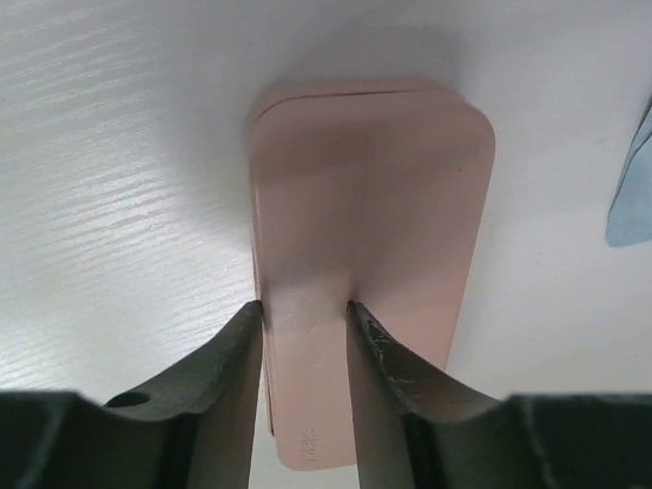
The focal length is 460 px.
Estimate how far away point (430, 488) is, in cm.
5.8
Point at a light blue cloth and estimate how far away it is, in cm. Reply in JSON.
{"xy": [647, 205], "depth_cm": 18.1}
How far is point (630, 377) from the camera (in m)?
0.262
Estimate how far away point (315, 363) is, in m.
0.166
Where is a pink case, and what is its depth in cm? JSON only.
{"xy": [371, 170], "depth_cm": 12.9}
